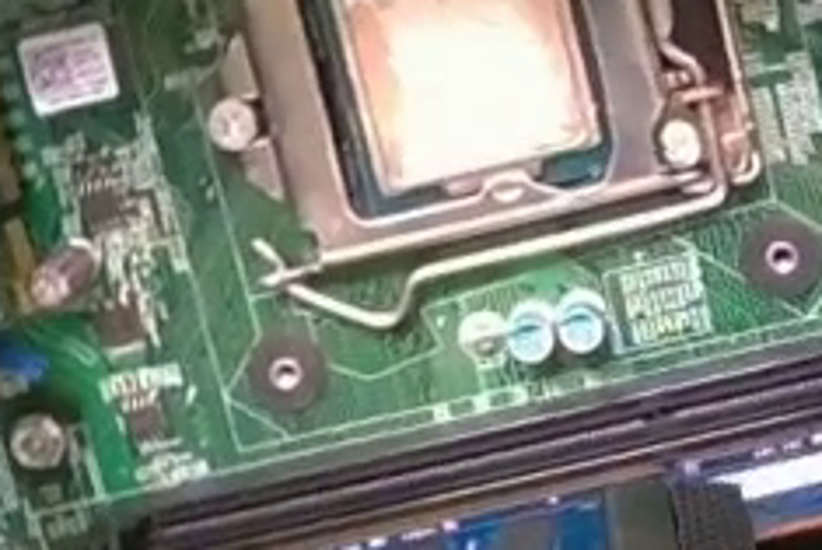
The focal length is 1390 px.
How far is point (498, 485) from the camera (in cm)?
19.9
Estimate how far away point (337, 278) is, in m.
0.204
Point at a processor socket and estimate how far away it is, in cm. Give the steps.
Location: (498, 78)
Endpoints: (241, 164), (724, 21)
Apparent span = sqrt((724 - 241)^2 + (164 - 21)^2) = 504 px
Actual span: about 7.3 cm
Distance = focal length * actual span / apparent span = 1390 * 7.3 / 504 = 20.1 cm
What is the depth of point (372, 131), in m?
0.196
